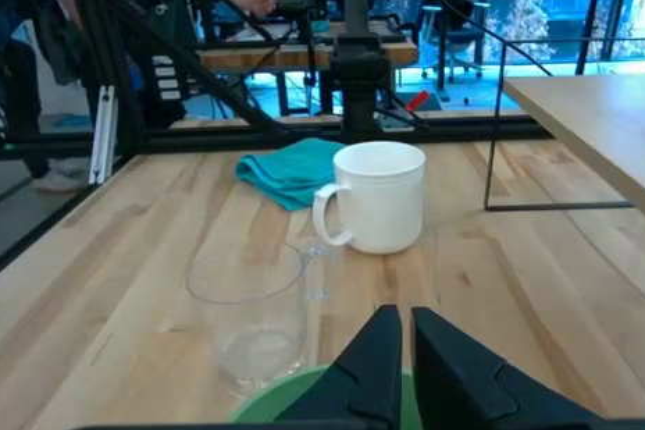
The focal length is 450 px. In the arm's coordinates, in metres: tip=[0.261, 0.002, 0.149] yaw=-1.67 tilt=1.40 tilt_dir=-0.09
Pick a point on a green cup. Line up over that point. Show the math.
Green cup: at (264, 407)
Going straight down, the gripper lands: below the picture
Offset right in the picture ≈ -0.047 m
Offset up in the picture ≈ 0.016 m
Picture right, in the arm's axes = (cos(yaw), sin(yaw)) = (cos(-1.67), sin(-1.67)) = (-0.099, -0.995)
Picture up, in the arm's axes = (-sin(yaw), cos(yaw)) = (0.995, -0.099)
Move = offset right * picture right + offset up * picture up = -0.047 * (-0.099, -0.995) + 0.016 * (0.995, -0.099) = (0.021, 0.045) m
Target = tip + move = (0.261, 0.002) + (0.021, 0.045) = (0.282, 0.047) m
Distance to move = sqrt(0.021^2 + 0.045^2) = 0.050 m
Lined up already (within 0.02 m)? 0.050 >= 0.02, so no
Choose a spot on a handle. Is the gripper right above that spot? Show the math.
Handle: at (328, 191)
Going straight down, the gripper lands: below the picture
Offset right in the picture ≈ -0.051 m
Offset up in the picture ≈ 0.279 m
Picture right, in the arm's axes = (cos(yaw), sin(yaw)) = (cos(-1.67), sin(-1.67)) = (-0.099, -0.995)
Picture up, in the arm's axes = (-sin(yaw), cos(yaw)) = (0.995, -0.099)
Move = offset right * picture right + offset up * picture up = -0.051 * (-0.099, -0.995) + 0.279 * (0.995, -0.099) = (0.283, 0.023) m
Target = tip + move = (0.261, 0.002) + (0.283, 0.023) = (0.544, 0.025) m
Distance to move = sqrt(0.283^2 + 0.023^2) = 0.284 m
Lined up (within 0.02 m)? 0.284 >= 0.02, so no
